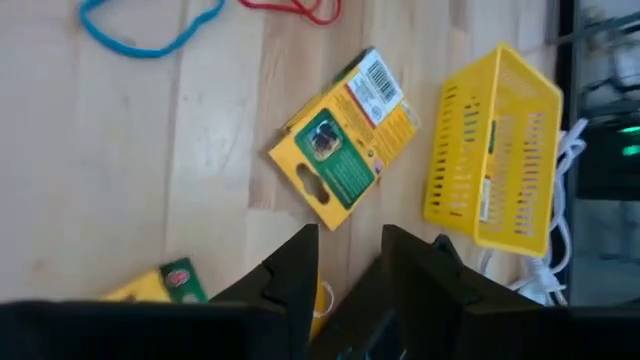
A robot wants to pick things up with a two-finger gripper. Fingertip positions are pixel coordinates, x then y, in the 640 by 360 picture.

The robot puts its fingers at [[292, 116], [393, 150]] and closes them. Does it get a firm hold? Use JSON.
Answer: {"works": false, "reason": "too_narrow"}

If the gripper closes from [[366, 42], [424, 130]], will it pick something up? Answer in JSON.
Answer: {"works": false, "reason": "slips"}

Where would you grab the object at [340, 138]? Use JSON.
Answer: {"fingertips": [[310, 80], [380, 181]]}

